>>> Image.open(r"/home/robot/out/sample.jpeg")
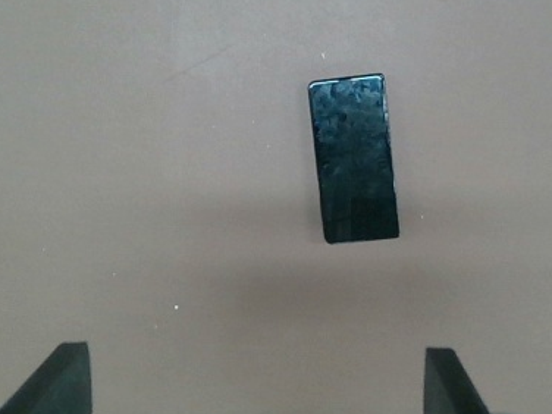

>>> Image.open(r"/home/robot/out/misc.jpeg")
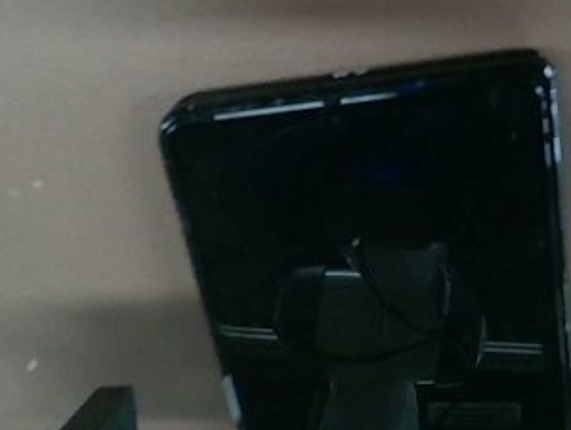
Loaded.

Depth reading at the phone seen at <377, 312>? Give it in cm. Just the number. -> 14.3
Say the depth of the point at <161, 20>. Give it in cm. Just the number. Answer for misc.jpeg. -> 13.2
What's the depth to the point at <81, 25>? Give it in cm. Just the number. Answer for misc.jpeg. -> 13.5
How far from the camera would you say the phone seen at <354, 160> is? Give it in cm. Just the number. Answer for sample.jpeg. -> 53.3
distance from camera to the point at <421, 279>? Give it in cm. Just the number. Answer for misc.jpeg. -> 13.9
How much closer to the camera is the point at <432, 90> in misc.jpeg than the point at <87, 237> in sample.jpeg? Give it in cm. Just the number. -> 44.3
